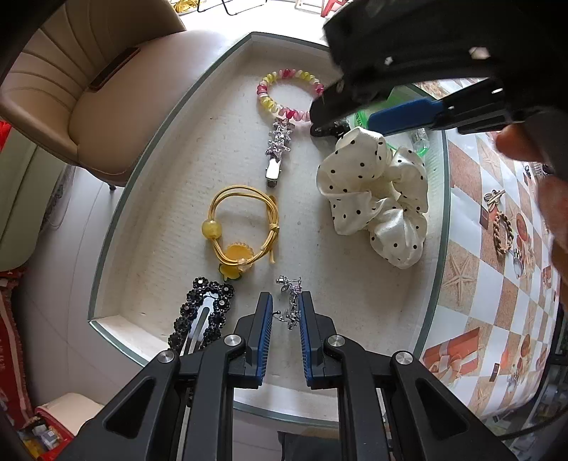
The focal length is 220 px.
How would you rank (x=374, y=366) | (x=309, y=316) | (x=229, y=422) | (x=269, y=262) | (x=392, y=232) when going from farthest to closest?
(x=269, y=262), (x=392, y=232), (x=309, y=316), (x=374, y=366), (x=229, y=422)

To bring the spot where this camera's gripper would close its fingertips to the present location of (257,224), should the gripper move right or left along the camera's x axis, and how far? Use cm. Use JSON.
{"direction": "left", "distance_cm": 1.9}

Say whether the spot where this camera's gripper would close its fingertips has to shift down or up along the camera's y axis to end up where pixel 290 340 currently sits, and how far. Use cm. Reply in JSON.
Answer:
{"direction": "down", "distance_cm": 3.0}

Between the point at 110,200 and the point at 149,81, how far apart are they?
0.615 m

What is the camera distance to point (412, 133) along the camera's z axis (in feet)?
0.554

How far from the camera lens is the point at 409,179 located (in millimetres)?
120

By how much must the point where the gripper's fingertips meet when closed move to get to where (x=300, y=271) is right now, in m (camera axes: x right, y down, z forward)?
(0.009, -0.016, 0.011)

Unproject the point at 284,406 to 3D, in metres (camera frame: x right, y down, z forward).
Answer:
(-0.002, 0.101, 0.108)

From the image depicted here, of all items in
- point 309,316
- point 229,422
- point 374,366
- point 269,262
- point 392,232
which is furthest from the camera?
point 269,262

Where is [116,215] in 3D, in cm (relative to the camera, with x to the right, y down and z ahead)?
(-10.7, -1.7, 10.7)

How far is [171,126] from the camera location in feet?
0.407

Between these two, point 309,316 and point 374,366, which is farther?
point 309,316

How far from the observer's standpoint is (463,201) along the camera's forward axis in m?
0.174

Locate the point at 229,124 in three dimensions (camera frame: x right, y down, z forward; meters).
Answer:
(-0.046, -0.095, 0.154)

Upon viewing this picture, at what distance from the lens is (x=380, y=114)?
0.400 ft

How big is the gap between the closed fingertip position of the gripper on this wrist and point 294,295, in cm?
0.9

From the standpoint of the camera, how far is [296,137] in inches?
6.12

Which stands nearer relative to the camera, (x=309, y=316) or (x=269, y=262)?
(x=309, y=316)

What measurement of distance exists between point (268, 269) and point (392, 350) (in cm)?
11.4

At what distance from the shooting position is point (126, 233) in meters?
0.119

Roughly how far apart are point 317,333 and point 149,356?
104 mm

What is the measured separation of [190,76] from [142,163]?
13.51 inches

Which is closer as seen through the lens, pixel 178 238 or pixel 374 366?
pixel 374 366

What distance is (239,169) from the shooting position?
5.84 inches

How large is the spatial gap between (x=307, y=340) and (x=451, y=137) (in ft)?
0.908

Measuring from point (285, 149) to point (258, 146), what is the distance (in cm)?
2.1

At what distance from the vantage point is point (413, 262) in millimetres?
130
